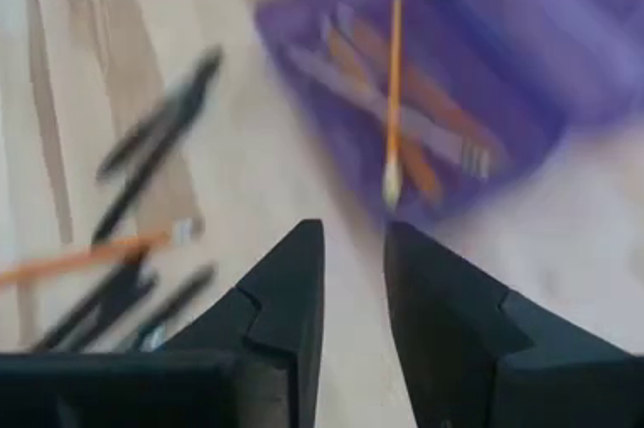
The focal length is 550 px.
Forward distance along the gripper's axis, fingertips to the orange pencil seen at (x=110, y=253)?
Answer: 22.8 centimeters
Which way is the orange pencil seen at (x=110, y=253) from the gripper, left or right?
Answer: Left
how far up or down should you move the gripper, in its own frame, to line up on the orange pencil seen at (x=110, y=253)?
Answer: Down: 14.4 centimeters
